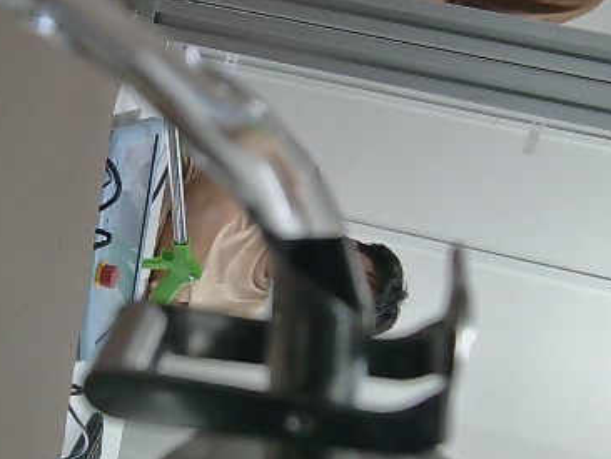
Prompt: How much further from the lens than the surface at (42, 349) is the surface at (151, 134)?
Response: about 47.3 cm

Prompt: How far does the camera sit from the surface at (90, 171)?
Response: about 57.2 cm

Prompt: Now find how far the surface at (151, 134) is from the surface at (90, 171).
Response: about 46.3 cm

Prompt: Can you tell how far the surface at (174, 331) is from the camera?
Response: about 19.6 cm

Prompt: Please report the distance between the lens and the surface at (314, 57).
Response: about 54.9 cm

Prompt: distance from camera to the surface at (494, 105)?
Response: about 54.9 cm

